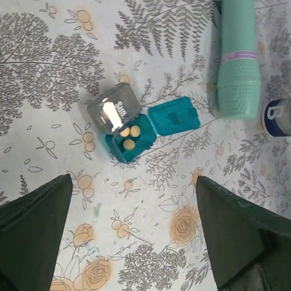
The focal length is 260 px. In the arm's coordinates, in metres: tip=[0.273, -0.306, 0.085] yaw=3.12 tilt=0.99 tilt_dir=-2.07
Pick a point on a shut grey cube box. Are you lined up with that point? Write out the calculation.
Shut grey cube box: pixel (114, 108)
Going straight down, the gripper lands at: (79, 168)
Offset right in the image ≈ 0.019 m
Offset up in the image ≈ 0.047 m
Image right, in the arm's axes = (cos(yaw), sin(yaw)) = (cos(3.12), sin(3.12)) = (-1.000, 0.022)
Image up, in the arm's axes = (-sin(yaw), cos(yaw)) = (-0.022, -1.000)
Move = offset right × image right + offset up × image up = 0.019 × (-1.000, 0.022) + 0.047 × (-0.022, -1.000) = (-0.020, -0.047) m
Goal = tip + move = (0.273, -0.306) + (-0.020, -0.047) = (0.253, -0.353) m
Distance to move = √((-0.020)² + (-0.047)²) = 0.051 m
Lined up (within 0.02 m)? 0.051 ≥ 0.02, so no
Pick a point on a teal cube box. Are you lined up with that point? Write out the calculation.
Teal cube box: pixel (135, 148)
Going straight down, the gripper lands at: (79, 168)
Offset right in the image ≈ 0.047 m
Offset up in the image ≈ 0.016 m
Image right, in the arm's axes = (cos(yaw), sin(yaw)) = (cos(3.12), sin(3.12)) = (-1.000, 0.022)
Image up, in the arm's axes = (-sin(yaw), cos(yaw)) = (-0.022, -1.000)
Move = offset right × image right + offset up × image up = 0.047 × (-1.000, 0.022) + 0.016 × (-0.022, -1.000) = (-0.047, -0.015) m
Goal = tip + move = (0.273, -0.306) + (-0.047, -0.015) = (0.226, -0.321) m
Distance to move = √((-0.047)² + (-0.015)²) = 0.049 m
Lined up (within 0.02 m)? 0.049 ≥ 0.02, so no
